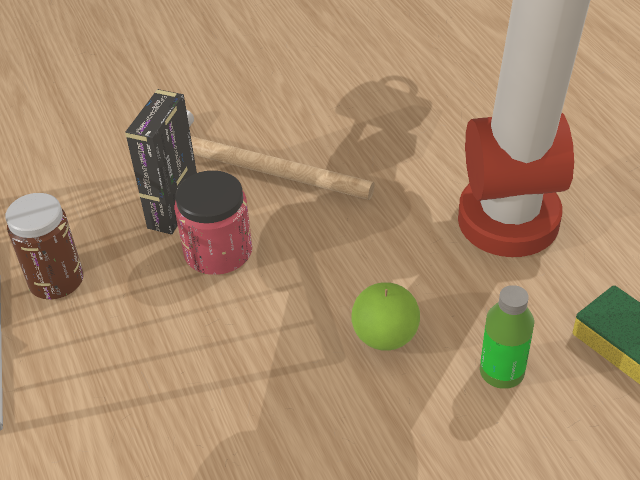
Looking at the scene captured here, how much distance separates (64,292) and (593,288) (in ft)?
2.128

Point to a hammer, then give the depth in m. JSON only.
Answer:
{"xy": [281, 167], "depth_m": 1.362}

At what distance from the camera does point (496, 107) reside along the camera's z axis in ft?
3.763

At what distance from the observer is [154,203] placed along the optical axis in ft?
4.191

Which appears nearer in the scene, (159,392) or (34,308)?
(159,392)

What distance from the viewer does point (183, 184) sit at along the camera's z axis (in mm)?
1221

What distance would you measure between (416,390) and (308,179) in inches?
14.14

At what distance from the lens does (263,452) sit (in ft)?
3.538

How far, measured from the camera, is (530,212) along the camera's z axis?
1.245 m

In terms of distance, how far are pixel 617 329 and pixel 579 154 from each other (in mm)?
342

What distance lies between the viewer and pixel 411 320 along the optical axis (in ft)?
3.701

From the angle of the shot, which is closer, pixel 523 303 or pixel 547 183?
pixel 523 303

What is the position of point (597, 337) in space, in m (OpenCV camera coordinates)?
(0.316, 0.111, 1.138)

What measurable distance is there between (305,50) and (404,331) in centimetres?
62.3

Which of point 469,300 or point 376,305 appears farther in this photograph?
point 469,300

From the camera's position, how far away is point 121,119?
1.481 m

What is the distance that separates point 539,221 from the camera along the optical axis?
1.256 meters

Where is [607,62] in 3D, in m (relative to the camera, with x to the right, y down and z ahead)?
(0.441, -0.273, 1.535)
